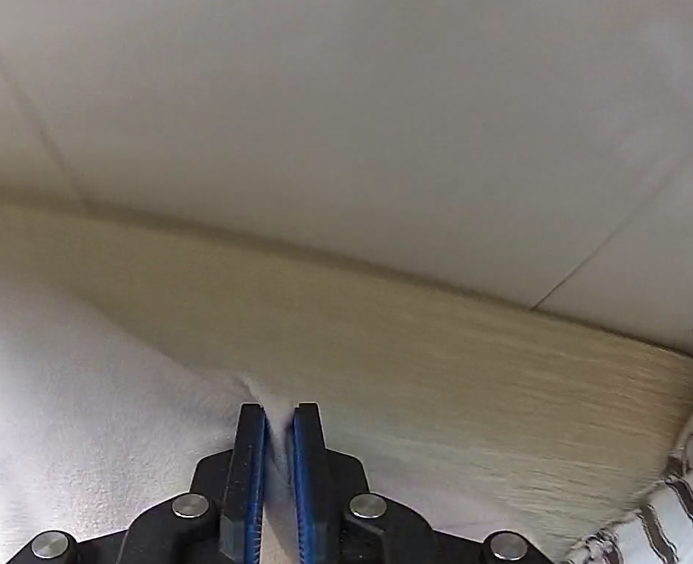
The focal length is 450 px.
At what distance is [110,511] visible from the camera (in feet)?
0.44

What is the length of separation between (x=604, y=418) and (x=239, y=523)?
0.702 ft

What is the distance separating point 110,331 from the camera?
0.19m

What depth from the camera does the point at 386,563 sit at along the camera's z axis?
2.53 inches

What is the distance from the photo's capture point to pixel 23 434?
0.15 meters

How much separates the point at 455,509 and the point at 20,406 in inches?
7.86

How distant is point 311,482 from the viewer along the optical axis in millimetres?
89

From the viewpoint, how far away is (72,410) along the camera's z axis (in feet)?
0.53

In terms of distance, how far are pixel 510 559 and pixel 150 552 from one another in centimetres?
6.1

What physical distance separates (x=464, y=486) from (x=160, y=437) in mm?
132

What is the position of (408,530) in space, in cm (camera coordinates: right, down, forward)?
(1.2, 4.4, 7.3)

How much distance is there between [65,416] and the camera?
6.25 inches

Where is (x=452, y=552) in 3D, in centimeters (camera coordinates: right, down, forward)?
(2.2, 5.0, 7.3)

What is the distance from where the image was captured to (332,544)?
7.3 centimetres

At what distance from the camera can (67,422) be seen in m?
0.16

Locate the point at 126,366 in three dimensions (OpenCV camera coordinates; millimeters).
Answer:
(-93, 36, 175)
